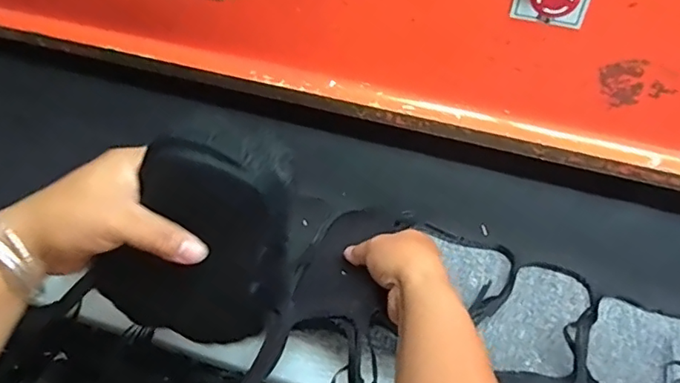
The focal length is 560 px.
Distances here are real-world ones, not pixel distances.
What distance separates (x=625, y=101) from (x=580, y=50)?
69mm

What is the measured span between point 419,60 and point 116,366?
41.8 centimetres

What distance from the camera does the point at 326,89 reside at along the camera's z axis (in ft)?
2.065

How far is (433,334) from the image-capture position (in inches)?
14.92

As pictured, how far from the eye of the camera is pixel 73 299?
543mm

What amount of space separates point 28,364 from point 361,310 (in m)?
0.315

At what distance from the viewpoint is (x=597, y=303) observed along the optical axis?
54.1cm

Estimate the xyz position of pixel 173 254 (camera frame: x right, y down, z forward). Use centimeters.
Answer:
(-10.8, 4.1, 36.0)

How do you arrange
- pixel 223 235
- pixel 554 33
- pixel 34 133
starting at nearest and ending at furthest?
pixel 223 235 → pixel 554 33 → pixel 34 133

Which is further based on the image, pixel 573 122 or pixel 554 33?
pixel 573 122

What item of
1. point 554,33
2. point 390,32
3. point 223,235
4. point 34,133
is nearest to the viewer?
point 223,235

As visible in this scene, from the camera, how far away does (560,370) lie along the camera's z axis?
50.5 cm

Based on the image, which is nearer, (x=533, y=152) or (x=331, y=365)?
(x=331, y=365)

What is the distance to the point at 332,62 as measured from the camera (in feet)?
1.990

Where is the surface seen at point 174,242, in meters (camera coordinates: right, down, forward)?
(-0.107, 0.033, 0.360)

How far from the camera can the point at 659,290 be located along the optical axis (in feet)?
1.794

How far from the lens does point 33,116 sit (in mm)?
698

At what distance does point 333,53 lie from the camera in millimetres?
596

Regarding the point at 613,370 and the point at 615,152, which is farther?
the point at 615,152

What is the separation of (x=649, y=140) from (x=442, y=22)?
0.235 meters

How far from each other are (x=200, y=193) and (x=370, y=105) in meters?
0.308

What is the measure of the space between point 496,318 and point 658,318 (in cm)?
15.4

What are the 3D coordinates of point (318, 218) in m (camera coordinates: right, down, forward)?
(-0.023, 0.029, 0.603)
